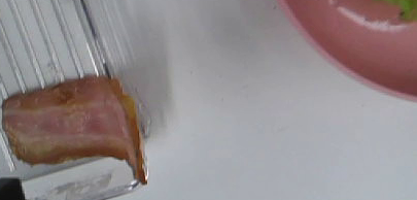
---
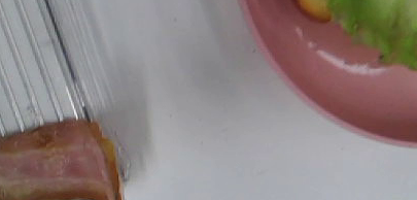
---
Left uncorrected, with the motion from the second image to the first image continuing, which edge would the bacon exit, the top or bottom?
top
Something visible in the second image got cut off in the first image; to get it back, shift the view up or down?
up
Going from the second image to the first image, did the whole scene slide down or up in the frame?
up
